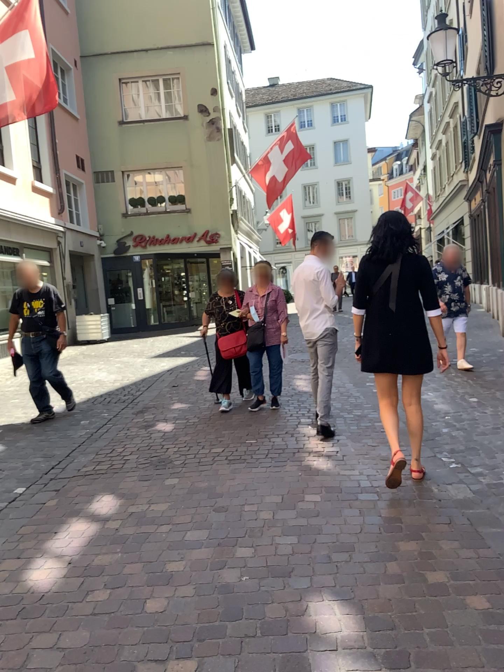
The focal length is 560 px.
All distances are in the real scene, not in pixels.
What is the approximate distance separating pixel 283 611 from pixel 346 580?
36 centimetres

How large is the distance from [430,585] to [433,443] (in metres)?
2.07

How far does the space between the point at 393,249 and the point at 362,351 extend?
2.25 feet

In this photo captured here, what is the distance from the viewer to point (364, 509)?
319 centimetres

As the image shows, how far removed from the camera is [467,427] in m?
4.57

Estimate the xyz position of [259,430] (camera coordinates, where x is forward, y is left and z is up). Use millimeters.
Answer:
(4980, -61, -857)

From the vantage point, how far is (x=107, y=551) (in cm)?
288

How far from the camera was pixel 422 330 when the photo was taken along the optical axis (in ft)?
11.4

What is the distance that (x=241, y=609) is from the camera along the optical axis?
7.49 feet

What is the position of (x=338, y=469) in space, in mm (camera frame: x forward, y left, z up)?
(3852, -588, -933)

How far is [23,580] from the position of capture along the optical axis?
2.68 meters

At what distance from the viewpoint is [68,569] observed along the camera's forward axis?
273cm

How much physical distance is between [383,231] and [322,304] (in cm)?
146

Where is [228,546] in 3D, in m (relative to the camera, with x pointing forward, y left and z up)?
(2.83, 0.12, -1.07)

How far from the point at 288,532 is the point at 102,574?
949mm

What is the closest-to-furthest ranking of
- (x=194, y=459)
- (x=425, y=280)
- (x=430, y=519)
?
(x=430, y=519) → (x=425, y=280) → (x=194, y=459)

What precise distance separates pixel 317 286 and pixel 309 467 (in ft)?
5.36

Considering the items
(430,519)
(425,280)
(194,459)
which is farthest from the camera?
(194,459)

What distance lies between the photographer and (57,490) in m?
3.88

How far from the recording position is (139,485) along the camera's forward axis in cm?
382

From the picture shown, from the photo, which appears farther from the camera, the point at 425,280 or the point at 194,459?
the point at 194,459

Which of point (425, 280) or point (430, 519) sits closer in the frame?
point (430, 519)
